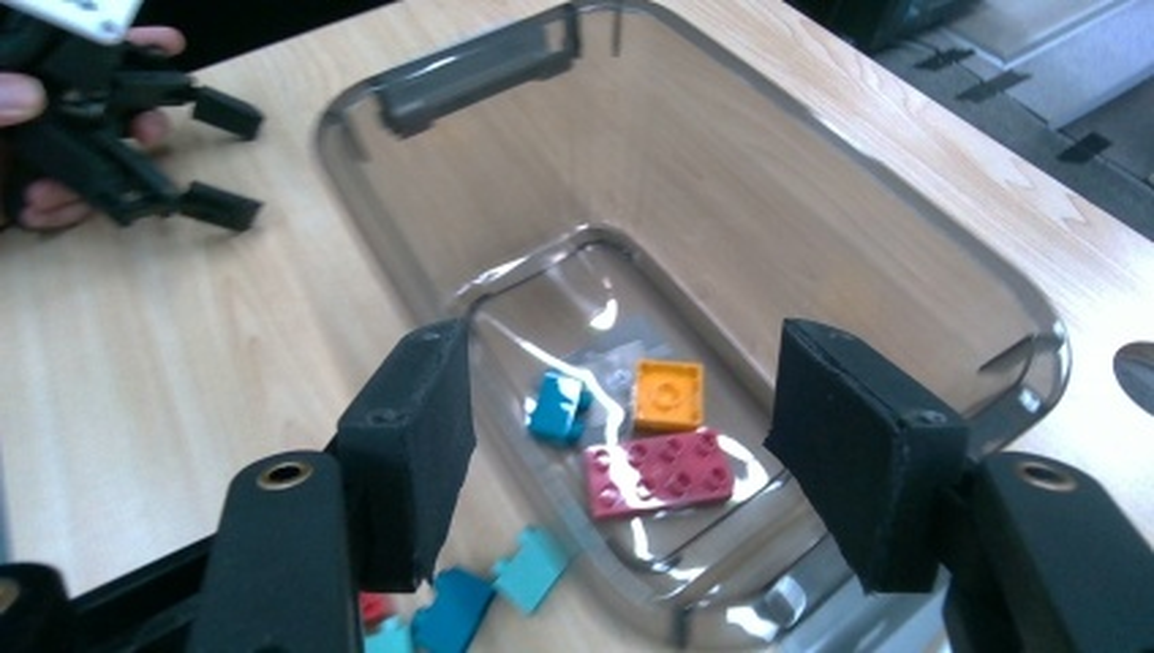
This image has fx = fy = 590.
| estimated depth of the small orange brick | 11 inches |
